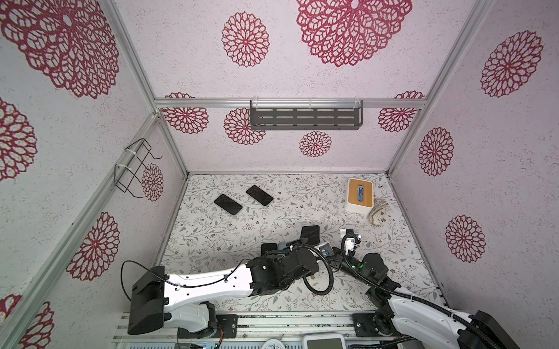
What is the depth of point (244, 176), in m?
1.222
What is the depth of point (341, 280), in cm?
86.4
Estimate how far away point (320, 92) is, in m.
0.929
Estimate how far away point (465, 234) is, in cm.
79.6
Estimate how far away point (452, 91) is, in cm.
83.9
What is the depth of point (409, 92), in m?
0.933
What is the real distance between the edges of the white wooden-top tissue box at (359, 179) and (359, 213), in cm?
18.8
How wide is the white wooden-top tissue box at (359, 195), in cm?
14.4
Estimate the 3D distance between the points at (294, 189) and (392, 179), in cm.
60.2
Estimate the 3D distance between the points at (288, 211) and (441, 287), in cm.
71.5
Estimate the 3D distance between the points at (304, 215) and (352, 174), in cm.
40.8
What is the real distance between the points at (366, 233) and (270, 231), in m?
0.445
